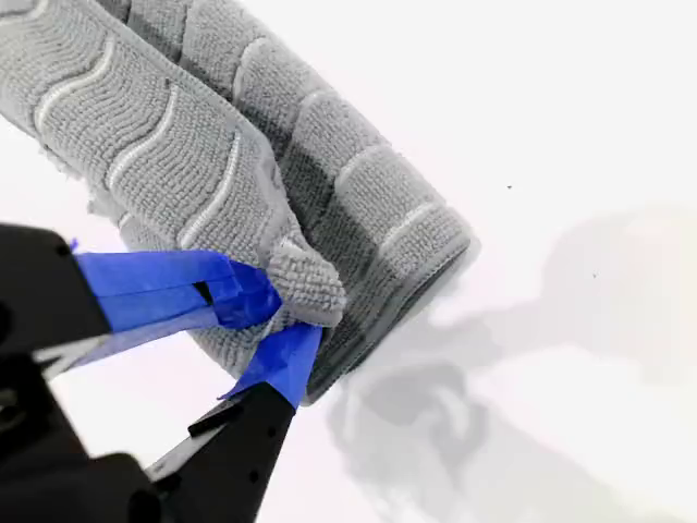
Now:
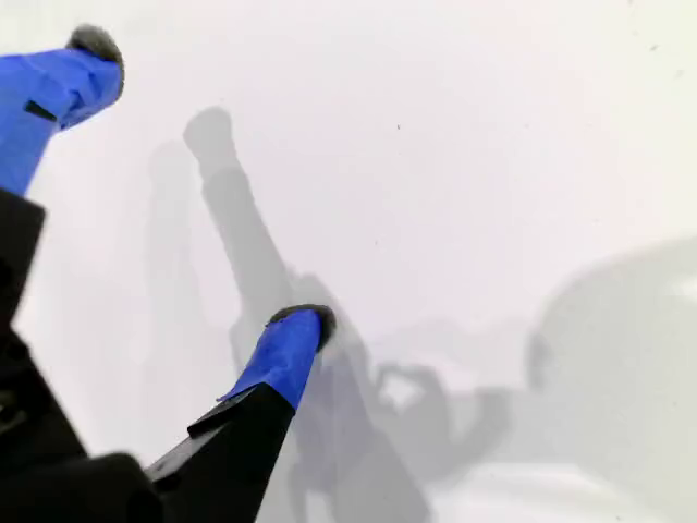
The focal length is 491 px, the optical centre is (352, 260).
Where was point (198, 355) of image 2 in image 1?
[439, 468]
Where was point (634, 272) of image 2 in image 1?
out of view
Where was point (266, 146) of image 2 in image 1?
[462, 300]
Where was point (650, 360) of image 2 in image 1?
out of view
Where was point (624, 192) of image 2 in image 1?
out of view
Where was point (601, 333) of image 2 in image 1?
out of view
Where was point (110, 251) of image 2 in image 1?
[325, 416]
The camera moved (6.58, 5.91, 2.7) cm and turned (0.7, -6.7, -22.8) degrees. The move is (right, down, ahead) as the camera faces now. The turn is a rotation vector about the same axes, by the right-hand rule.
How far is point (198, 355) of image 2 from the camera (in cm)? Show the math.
In image 1: (439, 468)
Lens distortion: small
Without the rotation = (439, 468) rotated by (-0.7, 6.7, 22.8) degrees = (407, 508)
Shift in x = 407 - 198 = 209 px
Pixels from centre = 407 - 352 = 55 px
Depth = (focal length * move right - pixels from centre * move ahead) / shift = (491 * 6.58 - 55 * 2.7) / 209 = (3230.78 - 148.5) / 209 = 3082.28 / 209 = 14.7 cm
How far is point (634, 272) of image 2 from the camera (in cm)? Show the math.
In image 1: out of view, so can't triangulate
Depth by eye ≈ 9.4 cm
